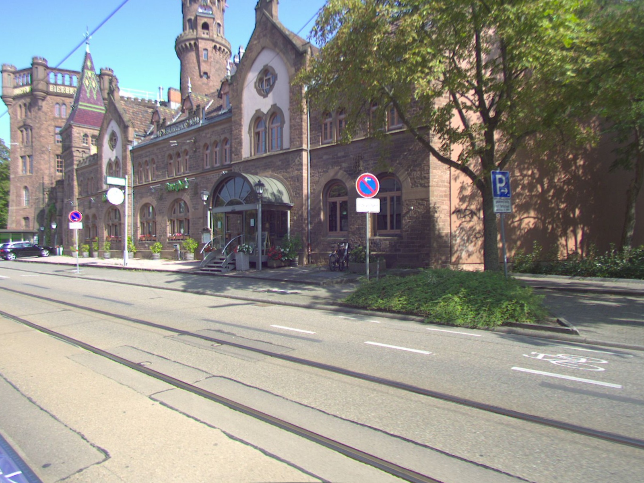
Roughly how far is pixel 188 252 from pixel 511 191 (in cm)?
1904

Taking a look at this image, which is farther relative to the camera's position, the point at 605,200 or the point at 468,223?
the point at 605,200

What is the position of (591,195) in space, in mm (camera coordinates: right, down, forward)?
(12210, -2054, 18997)

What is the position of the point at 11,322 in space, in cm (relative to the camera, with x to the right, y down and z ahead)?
(-622, 157, 768)

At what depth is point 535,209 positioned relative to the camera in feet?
56.9

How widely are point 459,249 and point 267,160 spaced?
32.3ft

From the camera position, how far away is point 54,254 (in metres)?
39.7

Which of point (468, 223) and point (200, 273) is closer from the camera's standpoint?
point (468, 223)

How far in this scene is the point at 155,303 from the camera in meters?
10.4

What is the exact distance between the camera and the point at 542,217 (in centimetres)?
1758

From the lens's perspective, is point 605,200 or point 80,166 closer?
point 605,200

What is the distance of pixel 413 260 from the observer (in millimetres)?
15368

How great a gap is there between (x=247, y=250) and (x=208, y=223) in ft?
11.5

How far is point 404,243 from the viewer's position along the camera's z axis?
51.5ft

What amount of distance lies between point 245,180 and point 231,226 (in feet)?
17.3

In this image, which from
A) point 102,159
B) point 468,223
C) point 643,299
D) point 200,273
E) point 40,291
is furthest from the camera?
point 102,159

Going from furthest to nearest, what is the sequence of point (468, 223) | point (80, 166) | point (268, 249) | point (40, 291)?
point (80, 166)
point (268, 249)
point (468, 223)
point (40, 291)

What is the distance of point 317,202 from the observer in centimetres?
1827

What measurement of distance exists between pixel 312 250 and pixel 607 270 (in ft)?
35.6

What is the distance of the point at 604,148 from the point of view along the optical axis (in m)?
19.5

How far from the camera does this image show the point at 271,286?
13584 mm

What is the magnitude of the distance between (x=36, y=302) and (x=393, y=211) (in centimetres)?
1890

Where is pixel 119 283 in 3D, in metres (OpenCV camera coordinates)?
(-8.53, 1.70, 16.40)
